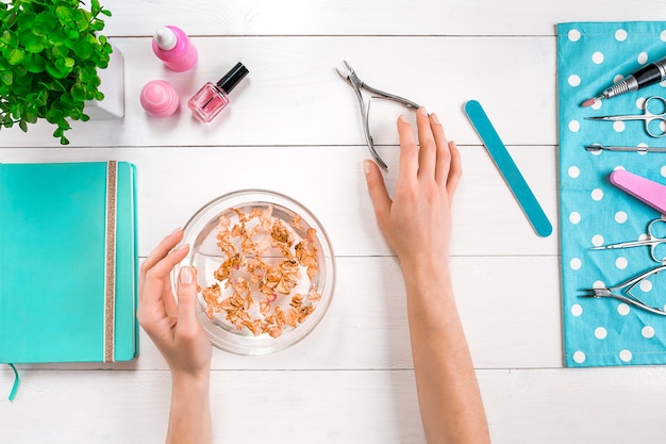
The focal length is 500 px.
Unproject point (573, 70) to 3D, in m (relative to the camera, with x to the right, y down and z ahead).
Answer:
(0.35, -0.22, 0.73)

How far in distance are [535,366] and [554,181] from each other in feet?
0.90

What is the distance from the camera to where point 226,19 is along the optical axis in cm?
72

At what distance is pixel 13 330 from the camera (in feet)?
2.30

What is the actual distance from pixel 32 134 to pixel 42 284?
220 millimetres

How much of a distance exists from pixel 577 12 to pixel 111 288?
79 centimetres

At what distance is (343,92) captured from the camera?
72cm

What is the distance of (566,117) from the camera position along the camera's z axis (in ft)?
2.37

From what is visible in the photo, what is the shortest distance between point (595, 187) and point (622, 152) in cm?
7

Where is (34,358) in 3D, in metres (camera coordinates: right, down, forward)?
(-0.42, 0.19, 0.70)

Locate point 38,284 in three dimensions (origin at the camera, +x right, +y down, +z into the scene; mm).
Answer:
(-417, 89, 701)

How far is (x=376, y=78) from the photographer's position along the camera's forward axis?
724mm

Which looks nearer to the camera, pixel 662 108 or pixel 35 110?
pixel 35 110

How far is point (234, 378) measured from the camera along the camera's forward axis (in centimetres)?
72

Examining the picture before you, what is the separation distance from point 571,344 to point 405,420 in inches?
10.5

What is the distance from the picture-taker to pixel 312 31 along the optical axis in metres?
0.72

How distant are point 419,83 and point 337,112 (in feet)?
0.42

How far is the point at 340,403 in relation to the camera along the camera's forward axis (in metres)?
0.72

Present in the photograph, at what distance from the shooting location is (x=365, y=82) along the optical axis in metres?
0.72

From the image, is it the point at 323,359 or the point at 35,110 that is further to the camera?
the point at 323,359

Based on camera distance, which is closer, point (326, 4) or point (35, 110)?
point (35, 110)
